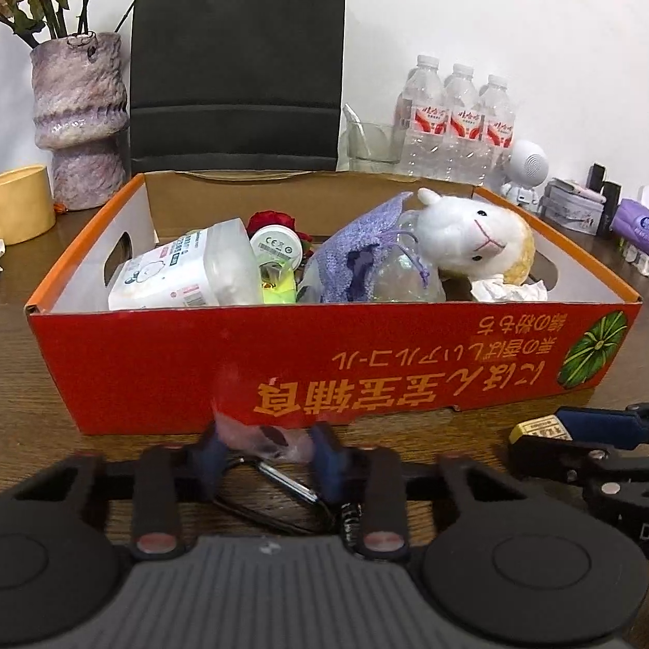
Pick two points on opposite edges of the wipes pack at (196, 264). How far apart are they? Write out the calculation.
True size ≈ 8.2 cm
Edges: (119, 268), (257, 261)
Size in the image = √((257 − 119)² + (268 − 261)²) = 138 px
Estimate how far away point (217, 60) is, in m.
0.368
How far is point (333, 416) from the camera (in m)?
0.173
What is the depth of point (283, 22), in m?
0.341
